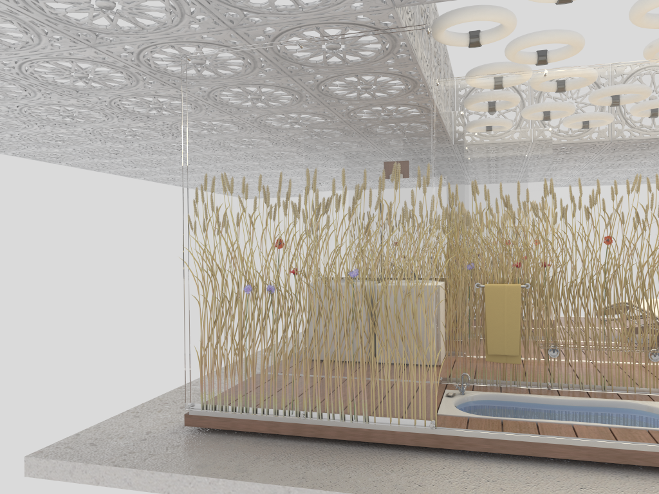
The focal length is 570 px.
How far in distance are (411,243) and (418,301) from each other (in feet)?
1.25

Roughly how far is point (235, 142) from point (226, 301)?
113 cm

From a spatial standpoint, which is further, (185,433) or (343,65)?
(185,433)

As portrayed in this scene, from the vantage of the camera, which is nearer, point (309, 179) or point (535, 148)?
point (309, 179)

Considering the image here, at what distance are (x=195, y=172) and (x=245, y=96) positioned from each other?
2.14 feet

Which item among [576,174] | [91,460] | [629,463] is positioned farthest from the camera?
[576,174]

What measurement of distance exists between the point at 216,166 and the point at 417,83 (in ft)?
4.97

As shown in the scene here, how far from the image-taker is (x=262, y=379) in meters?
3.99

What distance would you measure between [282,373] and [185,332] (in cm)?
80

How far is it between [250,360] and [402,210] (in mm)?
1492

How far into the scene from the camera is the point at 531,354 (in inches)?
184

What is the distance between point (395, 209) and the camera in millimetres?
3725

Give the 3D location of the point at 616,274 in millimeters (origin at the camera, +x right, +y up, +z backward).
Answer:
(2264, -215, -4497)

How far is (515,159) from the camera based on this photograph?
4.71 metres

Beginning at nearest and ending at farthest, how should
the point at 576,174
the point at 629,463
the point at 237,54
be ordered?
the point at 629,463 < the point at 237,54 < the point at 576,174

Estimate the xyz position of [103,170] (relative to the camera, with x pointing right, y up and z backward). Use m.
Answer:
(-4.60, 1.56, -11.59)

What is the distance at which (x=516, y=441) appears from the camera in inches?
139

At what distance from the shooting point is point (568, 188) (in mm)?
4591

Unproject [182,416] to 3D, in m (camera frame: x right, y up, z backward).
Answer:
(-1.18, -1.36, -4.58)

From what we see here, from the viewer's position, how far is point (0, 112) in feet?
21.8

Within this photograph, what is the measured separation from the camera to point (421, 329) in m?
3.68

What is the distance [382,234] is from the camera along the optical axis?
3.75 m

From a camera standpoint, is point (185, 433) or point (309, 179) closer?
point (309, 179)
